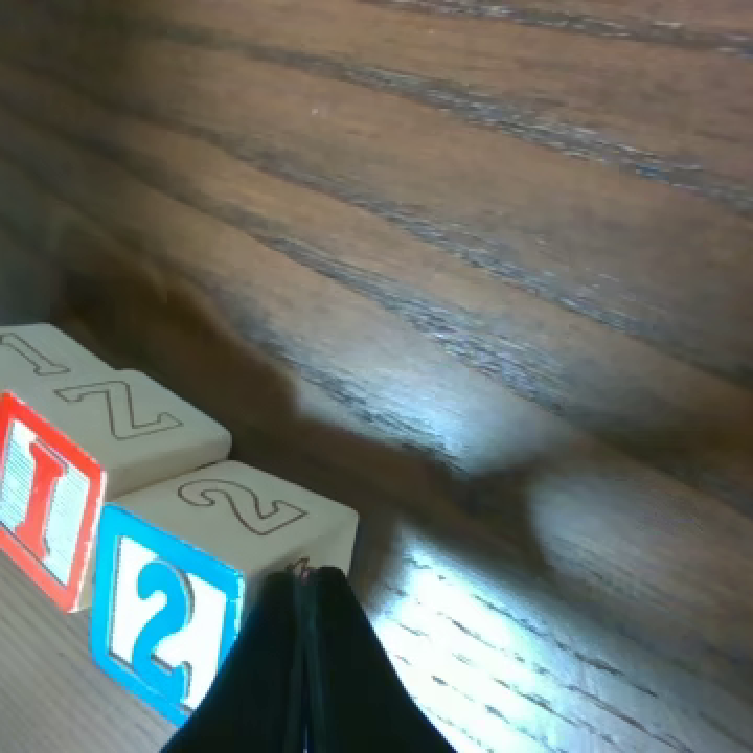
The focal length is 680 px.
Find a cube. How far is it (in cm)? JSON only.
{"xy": [220, 526], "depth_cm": 9.8}
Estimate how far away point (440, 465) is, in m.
0.103
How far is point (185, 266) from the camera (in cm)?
12.9
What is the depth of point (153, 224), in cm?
13.3
